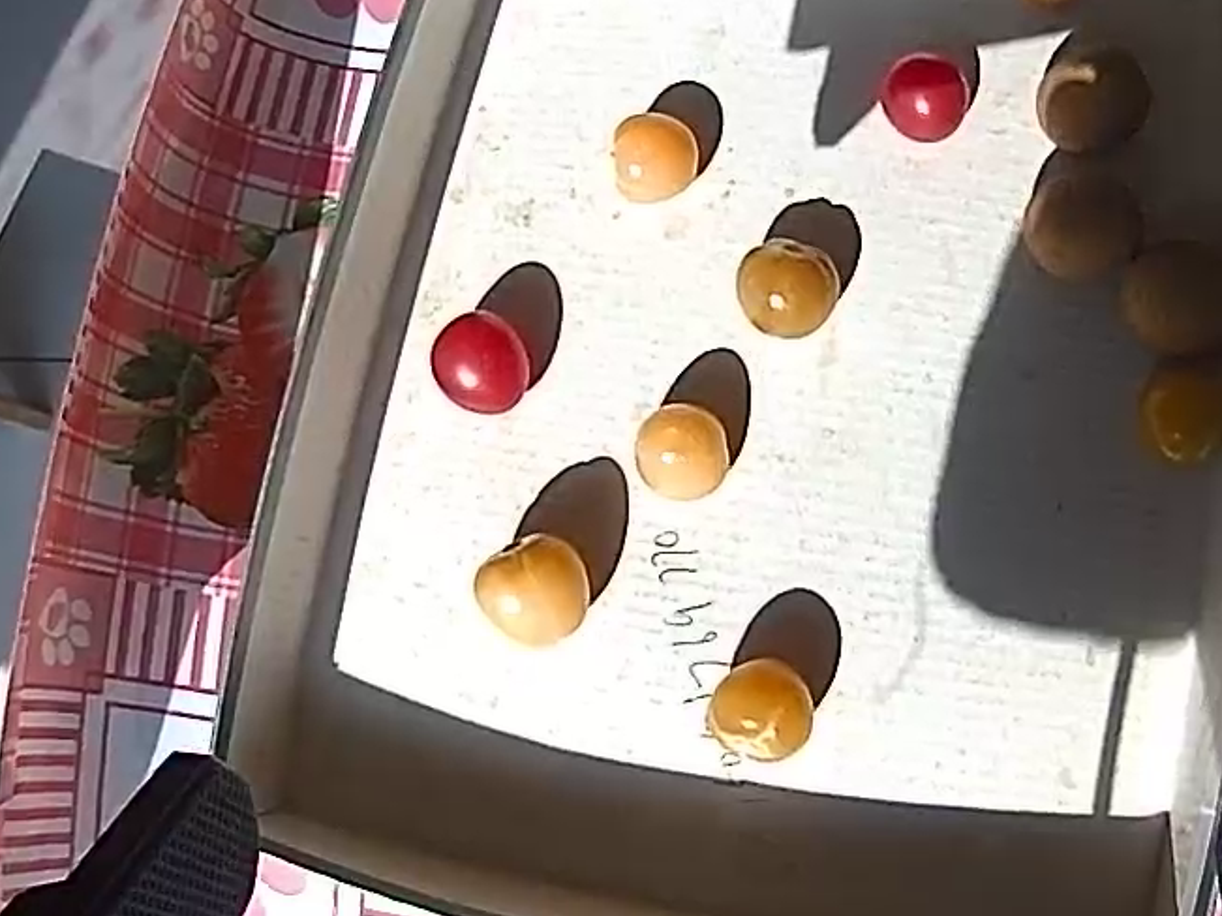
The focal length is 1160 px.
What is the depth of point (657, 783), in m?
0.240
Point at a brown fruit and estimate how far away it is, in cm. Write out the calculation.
Pixel: (1078, 222)
Opposite edges: (1026, 204), (1139, 241)
Span in pixels = √((1139 - 1026)² + (241 - 204)²) = 119 px
Real span ≈ 2.6 cm
Distance = focal length × real span / span in pixels = 1160 × 2.6 / 119 = 25.3 cm
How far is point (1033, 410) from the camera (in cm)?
25.1
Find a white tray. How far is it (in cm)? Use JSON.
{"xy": [995, 806], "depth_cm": 23.2}
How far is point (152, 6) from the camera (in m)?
1.021
